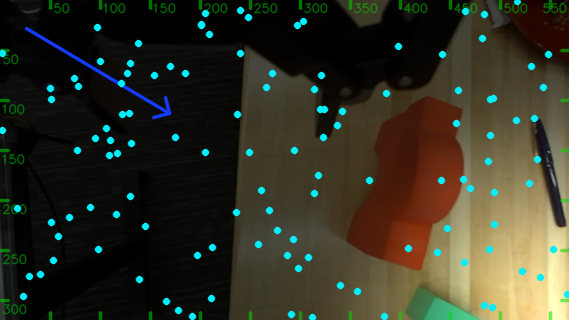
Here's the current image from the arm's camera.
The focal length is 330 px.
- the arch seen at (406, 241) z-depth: 27.5 centimeters.
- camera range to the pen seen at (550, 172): 40.8 centimeters.
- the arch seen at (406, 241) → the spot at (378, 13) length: 29.0 centimeters.
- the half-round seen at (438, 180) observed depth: 27.8 centimeters.
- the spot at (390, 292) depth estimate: 38.7 centimeters.
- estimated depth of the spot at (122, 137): 133.3 centimeters.
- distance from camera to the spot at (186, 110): 135.3 centimeters.
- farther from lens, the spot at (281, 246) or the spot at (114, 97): The spot at (281, 246).
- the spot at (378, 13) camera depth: 41.4 centimeters.
